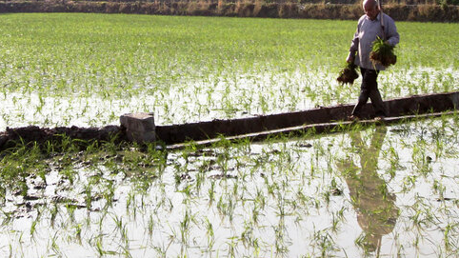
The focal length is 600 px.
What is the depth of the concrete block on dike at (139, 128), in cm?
568.4
